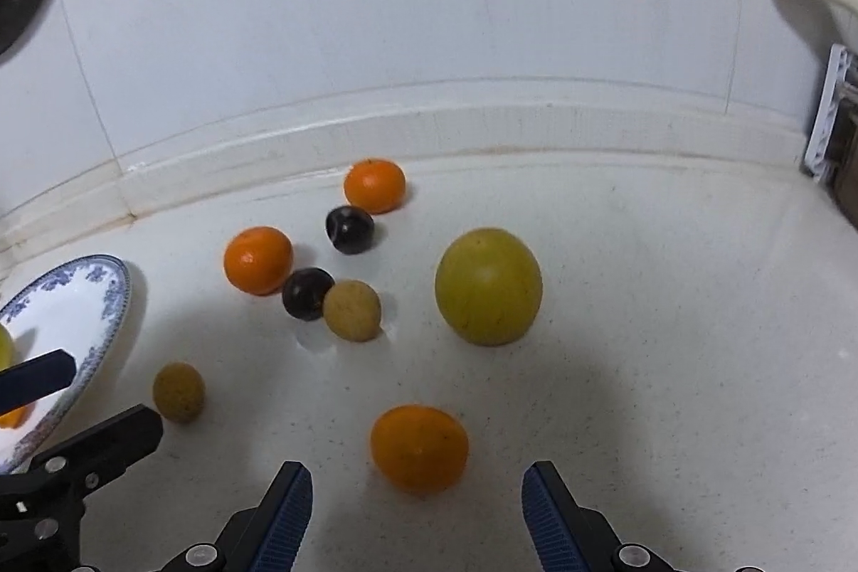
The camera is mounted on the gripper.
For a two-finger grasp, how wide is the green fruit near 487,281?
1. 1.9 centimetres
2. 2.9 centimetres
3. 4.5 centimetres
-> 3.
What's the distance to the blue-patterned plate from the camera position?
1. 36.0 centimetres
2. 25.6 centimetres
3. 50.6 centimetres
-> 2.
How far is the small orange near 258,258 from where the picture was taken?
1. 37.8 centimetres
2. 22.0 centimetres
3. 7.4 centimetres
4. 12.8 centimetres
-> 2.
